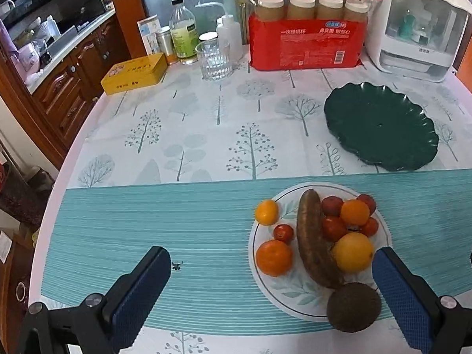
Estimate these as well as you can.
depth order the dark green scalloped plate at (376, 124) vs the white plate at (293, 291) - farther	dark green scalloped plate
the orange at (273, 257) width across (inches)	1.7
